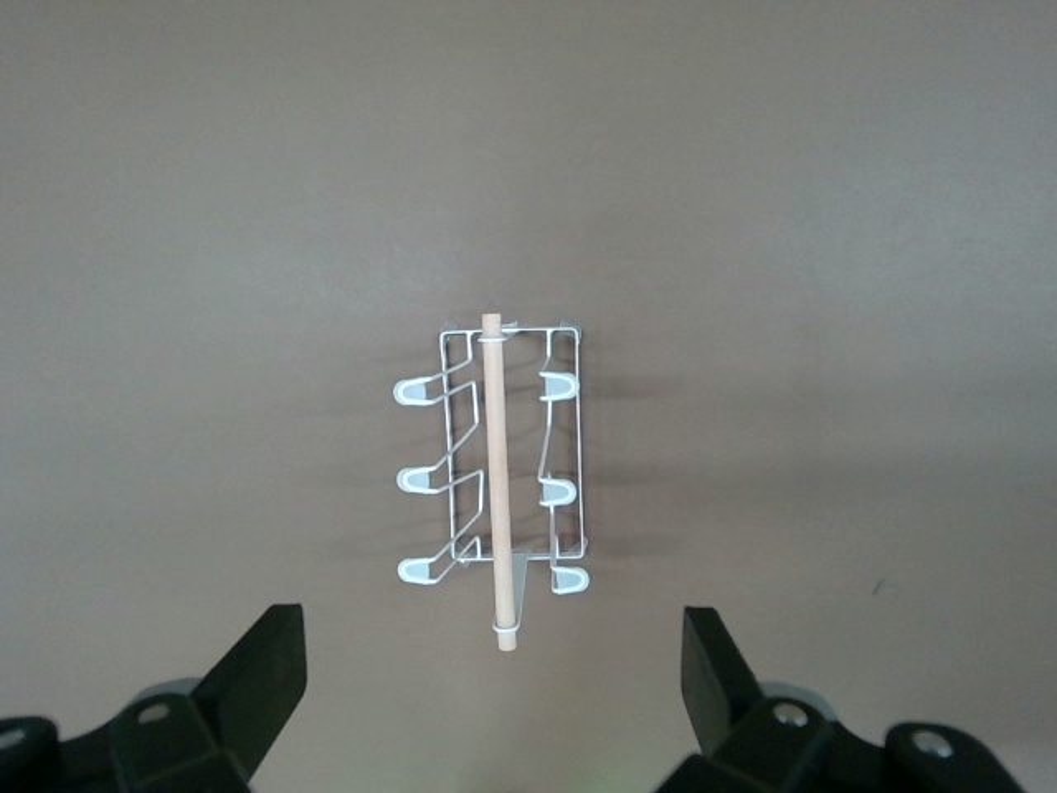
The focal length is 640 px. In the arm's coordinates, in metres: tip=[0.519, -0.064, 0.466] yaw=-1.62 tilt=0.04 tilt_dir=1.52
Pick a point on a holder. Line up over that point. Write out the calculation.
Holder: at (496, 479)
Going straight down, the gripper lands at: (545, 424)
Gap right in the image ≈ -0.030 m
Gap up in the image ≈ -0.019 m
Image right, in the arm's axes = (cos(yaw), sin(yaw)) = (cos(-1.62), sin(-1.62)) = (-0.049, -0.999)
Image up, in the arm's axes = (-sin(yaw), cos(yaw)) = (0.999, -0.049)
Move = gap right × image right + gap up × image up = -0.030 × (-0.049, -0.999) + (-0.019) × (0.999, -0.049) = (-0.018, 0.031) m
Target = tip + move = (0.519, -0.064) + (-0.018, 0.031) = (0.501, -0.033) m
Distance to move = √((-0.018)² + 0.031²) = 0.036 m
Lined up to begin with (within 0.02 m)? 0.036 ≥ 0.02, so no
